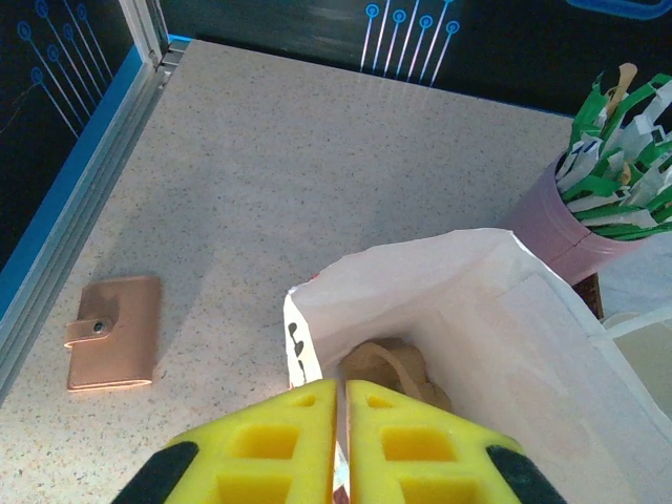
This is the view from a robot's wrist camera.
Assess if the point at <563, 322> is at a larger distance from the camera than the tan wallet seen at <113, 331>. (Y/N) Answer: N
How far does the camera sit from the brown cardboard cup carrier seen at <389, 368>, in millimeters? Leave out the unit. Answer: 340
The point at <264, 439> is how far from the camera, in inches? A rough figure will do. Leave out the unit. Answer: 3
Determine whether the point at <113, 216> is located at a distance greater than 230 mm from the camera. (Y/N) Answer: Y
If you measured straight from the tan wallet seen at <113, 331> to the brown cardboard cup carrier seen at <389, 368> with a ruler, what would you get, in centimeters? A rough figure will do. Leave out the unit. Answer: 26
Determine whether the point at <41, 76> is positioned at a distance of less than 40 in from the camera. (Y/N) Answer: Y
